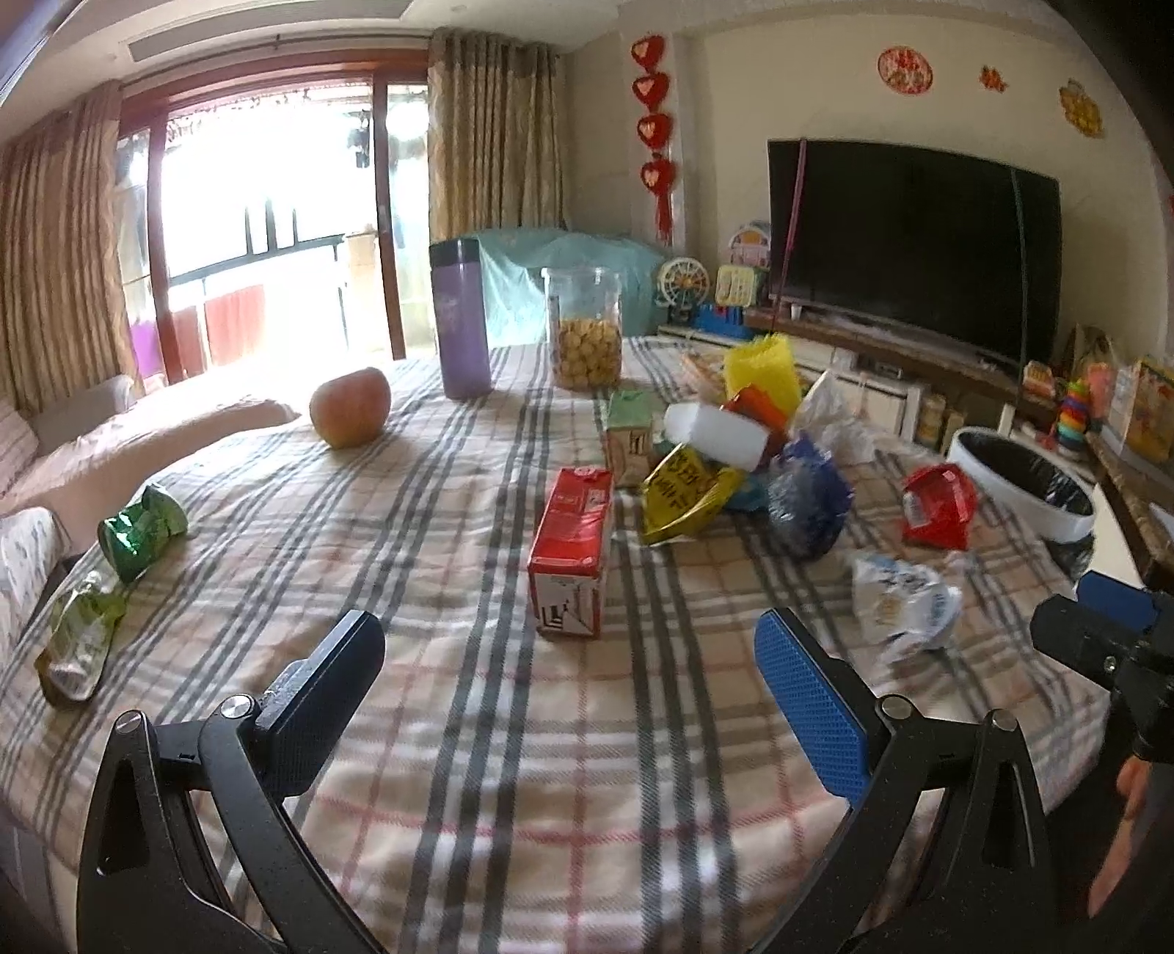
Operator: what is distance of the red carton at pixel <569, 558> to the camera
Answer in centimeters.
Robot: It's about 20 cm away.
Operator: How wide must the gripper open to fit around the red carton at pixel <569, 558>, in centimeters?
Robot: Probably around 3 cm.
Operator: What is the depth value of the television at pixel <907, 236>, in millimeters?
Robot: I'd say 1064 mm.
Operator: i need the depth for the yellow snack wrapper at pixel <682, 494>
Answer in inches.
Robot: 10 in from the camera.
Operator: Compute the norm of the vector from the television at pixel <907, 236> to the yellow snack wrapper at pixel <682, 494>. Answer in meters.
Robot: approx 1.63 m
